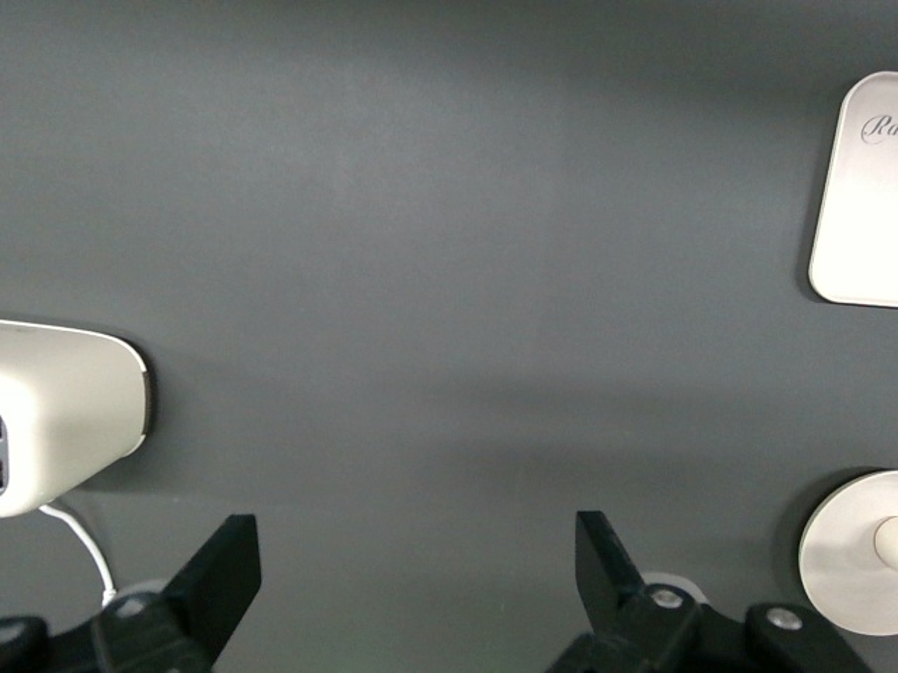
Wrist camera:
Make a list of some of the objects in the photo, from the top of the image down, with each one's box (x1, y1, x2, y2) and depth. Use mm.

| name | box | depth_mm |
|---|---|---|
| white rounded plastic device | [0, 321, 150, 517] | 448 |
| white round lid | [800, 471, 898, 637] | 608 |

